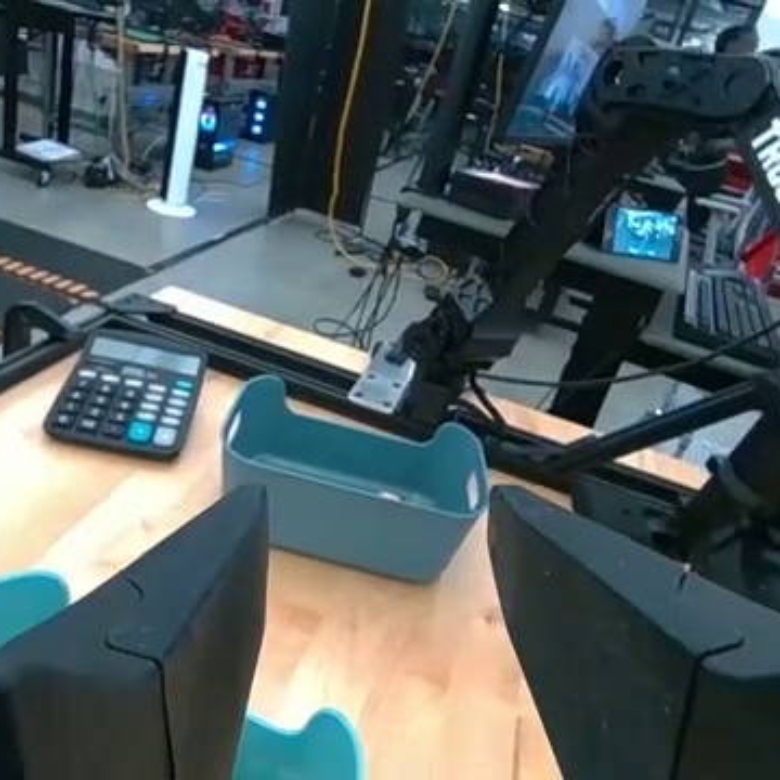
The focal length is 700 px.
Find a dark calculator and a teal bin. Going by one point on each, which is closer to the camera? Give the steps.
Dark calculator: at (128, 397), depth ≈ 63.4 cm
Teal bin: at (334, 495), depth ≈ 49.0 cm
Compare the depths: 49.0 < 63.4
Answer: teal bin
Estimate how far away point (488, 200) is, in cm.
111.3
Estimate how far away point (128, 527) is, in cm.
52.2
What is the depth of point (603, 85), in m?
0.494
